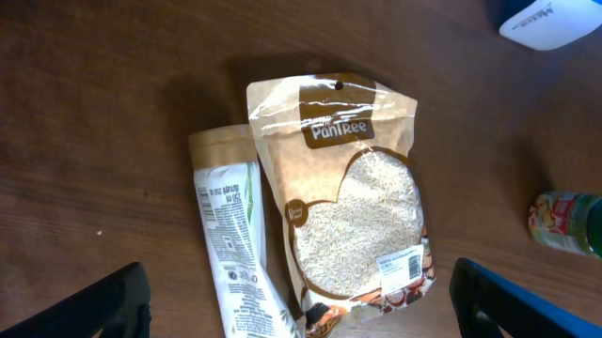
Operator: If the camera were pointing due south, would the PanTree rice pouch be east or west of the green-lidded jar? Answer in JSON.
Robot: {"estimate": "east"}
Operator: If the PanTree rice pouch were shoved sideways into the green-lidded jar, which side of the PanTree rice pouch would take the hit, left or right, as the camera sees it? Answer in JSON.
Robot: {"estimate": "right"}
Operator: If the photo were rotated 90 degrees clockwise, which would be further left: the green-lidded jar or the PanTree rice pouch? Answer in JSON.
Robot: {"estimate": "the green-lidded jar"}
